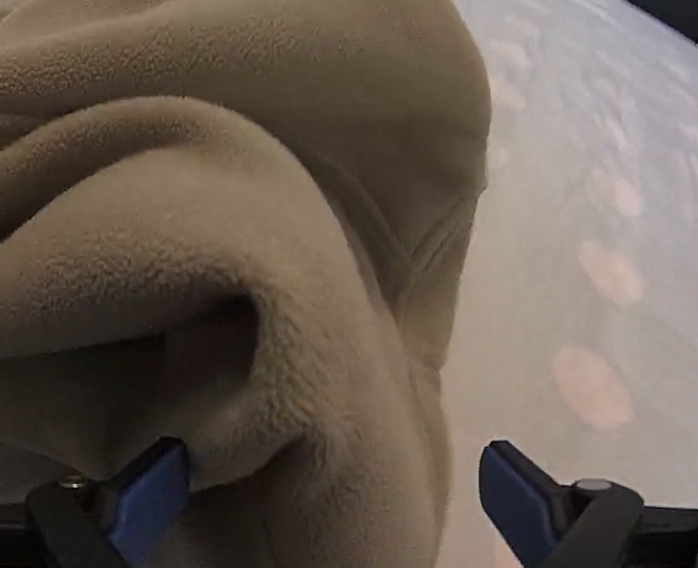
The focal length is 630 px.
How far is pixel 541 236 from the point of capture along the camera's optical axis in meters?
0.525

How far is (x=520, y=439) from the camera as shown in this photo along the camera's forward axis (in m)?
0.376

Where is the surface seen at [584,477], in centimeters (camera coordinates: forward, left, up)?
(37.1, -15.0, -12.2)

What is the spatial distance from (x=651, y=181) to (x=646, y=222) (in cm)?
10.0

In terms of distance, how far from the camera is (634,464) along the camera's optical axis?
39.0cm

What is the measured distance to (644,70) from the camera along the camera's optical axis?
0.977m

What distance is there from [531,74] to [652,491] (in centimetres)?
56.4

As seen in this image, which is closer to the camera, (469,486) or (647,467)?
(469,486)

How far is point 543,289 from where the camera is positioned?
0.480m

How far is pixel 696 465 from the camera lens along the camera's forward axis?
0.409 m

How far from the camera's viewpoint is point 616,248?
1.825 feet

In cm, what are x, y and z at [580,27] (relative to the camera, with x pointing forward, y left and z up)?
(100.6, -41.1, 45.7)

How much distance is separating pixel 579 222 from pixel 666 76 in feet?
2.180

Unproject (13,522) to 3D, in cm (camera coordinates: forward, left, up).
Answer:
(7.8, 4.9, -3.4)

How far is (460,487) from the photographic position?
1.101 ft

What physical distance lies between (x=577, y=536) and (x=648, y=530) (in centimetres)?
1.4

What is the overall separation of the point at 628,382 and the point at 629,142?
0.414 metres

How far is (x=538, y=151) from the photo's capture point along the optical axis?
627 mm
